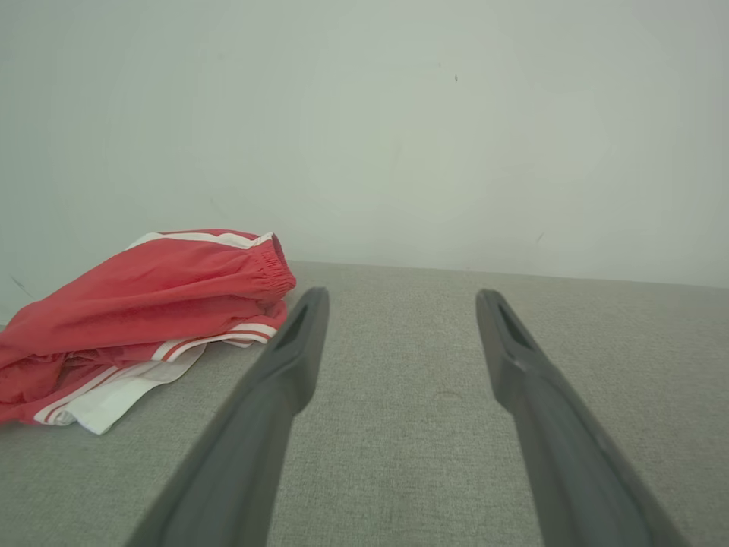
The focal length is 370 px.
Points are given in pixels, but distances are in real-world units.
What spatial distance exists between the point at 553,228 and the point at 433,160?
245mm

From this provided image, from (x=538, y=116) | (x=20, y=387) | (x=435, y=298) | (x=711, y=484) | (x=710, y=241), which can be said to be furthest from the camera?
(x=710, y=241)

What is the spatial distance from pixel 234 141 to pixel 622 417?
0.633 meters

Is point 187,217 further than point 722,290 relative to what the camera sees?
Yes

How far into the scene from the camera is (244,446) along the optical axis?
0.212 ft

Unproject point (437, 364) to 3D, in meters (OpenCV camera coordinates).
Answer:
(0.061, 0.075, 0.307)

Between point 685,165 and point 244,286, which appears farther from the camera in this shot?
point 685,165

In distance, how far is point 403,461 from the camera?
0.769 feet

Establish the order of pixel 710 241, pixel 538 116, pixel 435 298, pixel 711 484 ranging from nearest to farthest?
pixel 711 484, pixel 435 298, pixel 538 116, pixel 710 241

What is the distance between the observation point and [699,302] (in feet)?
1.330

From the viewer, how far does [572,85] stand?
53.5cm

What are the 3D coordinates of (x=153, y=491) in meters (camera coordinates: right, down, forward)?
(-0.124, 0.128, 0.226)

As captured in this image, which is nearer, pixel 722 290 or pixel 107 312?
pixel 107 312

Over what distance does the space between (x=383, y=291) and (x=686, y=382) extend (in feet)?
0.937

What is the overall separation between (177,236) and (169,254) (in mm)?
35

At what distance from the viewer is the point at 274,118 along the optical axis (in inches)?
23.68

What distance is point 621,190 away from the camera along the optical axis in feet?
1.945

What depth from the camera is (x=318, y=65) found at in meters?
0.562

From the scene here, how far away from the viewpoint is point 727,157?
553mm

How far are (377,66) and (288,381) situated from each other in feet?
1.909

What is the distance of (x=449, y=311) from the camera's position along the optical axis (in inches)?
15.01

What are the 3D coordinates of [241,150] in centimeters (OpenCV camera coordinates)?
(-20.5, -20.7, 62.9)

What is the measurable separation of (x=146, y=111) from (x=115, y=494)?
597mm
